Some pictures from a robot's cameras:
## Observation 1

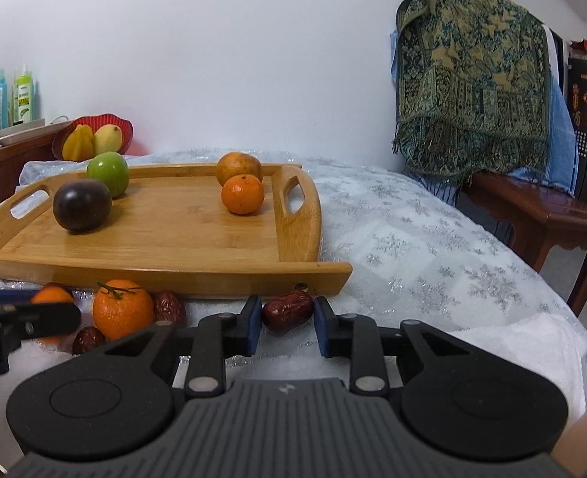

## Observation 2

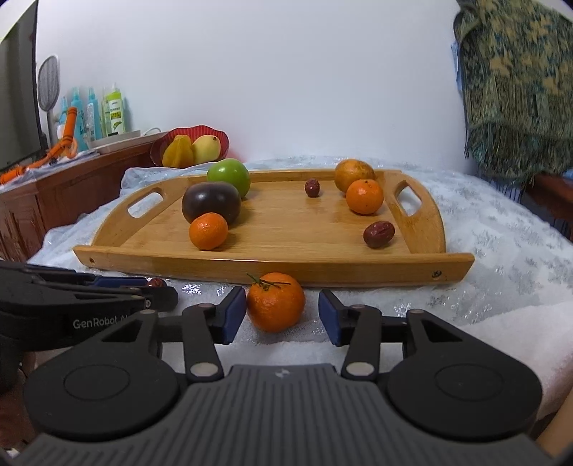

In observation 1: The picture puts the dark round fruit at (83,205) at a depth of 210 mm.
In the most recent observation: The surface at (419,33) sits 548 mm from the camera.
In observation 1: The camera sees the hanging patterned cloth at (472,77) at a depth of 578 mm.
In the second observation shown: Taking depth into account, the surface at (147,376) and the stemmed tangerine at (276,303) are 103 mm apart.
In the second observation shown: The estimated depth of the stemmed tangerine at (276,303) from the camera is 149 mm.
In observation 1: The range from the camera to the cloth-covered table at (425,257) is 252 mm.
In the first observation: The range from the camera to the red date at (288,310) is 138 mm.
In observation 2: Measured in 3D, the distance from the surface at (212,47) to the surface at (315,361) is 875 mm.
